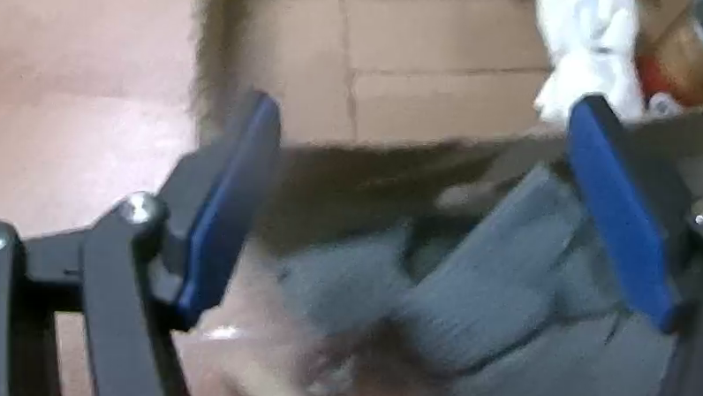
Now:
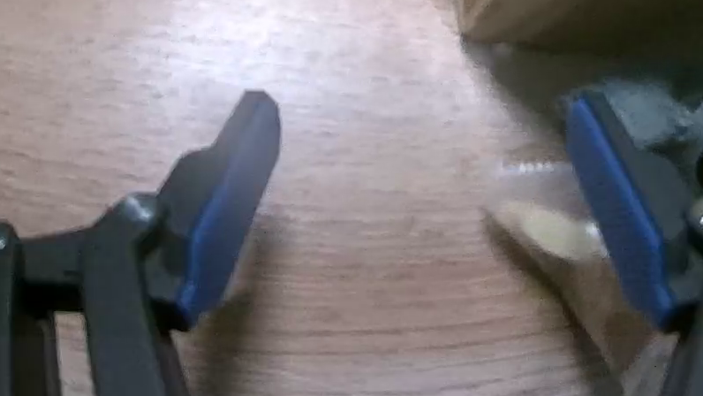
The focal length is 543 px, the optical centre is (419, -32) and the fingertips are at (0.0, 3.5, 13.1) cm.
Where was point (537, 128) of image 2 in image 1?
[256, 291]
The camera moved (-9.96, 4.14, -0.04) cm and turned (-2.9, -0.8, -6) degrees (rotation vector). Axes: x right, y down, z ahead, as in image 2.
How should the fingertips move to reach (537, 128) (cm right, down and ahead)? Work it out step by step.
Match in image 1: (256, 291)
Lens distortion: too large to triangulate
Estimated depth ~ 17.5 cm
Right of the camera ~ 4.0 cm
Down from the camera ~ 5.4 cm
From the fingertips = (right, down, depth) - fingertips = (4.0, 5.4, 17.5) - (0.0, 3.5, 13.1) = (4.0, 1.9, 4.4) cm
Is that point where the fingertips would close? no
